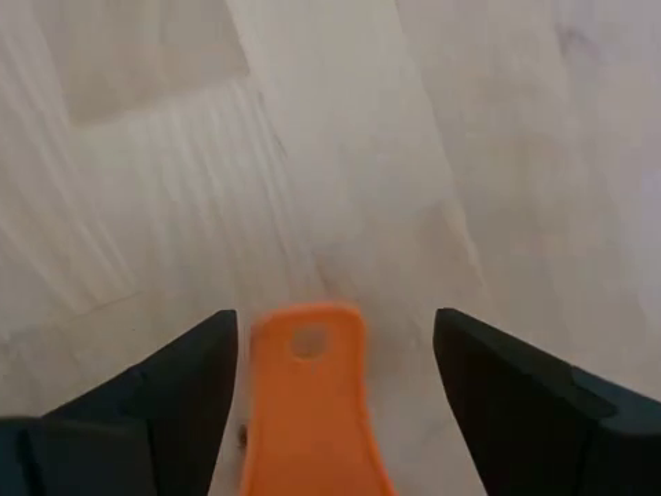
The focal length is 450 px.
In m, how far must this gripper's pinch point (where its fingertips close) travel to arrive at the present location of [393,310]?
0.024

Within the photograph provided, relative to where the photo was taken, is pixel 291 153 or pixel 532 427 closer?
pixel 532 427

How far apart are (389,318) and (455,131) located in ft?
0.187

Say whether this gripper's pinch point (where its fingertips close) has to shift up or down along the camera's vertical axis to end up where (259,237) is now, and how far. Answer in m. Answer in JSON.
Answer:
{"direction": "up", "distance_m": 0.022}

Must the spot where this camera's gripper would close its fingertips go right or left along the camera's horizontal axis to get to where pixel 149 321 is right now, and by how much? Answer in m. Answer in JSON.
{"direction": "left", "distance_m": 0.047}

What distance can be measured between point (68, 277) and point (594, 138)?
6.14 inches

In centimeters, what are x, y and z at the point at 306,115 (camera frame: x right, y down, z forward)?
(-0.7, -3.6, 12.1)

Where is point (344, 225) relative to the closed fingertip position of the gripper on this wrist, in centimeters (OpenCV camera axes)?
(0.3, -2.5, 1.4)

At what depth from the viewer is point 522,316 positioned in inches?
5.38

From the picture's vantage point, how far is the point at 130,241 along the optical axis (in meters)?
0.109

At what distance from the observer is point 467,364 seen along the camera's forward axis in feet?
0.300

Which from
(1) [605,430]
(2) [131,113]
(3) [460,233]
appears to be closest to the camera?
(1) [605,430]

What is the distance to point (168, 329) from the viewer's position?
0.111 metres

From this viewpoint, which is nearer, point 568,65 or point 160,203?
point 160,203

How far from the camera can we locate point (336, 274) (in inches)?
4.83

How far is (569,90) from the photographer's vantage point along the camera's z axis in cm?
14.1

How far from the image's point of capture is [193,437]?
7.2 centimetres

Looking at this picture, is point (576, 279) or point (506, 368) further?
point (576, 279)

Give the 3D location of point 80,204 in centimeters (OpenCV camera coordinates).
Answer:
(-6.3, -1.1, 10.6)

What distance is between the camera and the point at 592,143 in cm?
14.3

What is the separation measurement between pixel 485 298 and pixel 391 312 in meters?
0.029

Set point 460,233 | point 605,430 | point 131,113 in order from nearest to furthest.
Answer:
point 605,430
point 131,113
point 460,233

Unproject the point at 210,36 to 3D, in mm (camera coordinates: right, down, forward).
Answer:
(-32, -56, 115)

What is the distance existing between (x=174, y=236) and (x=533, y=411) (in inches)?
3.43

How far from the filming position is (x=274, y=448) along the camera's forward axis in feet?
0.371

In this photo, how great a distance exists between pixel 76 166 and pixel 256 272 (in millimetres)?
53

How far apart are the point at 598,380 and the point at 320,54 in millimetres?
99
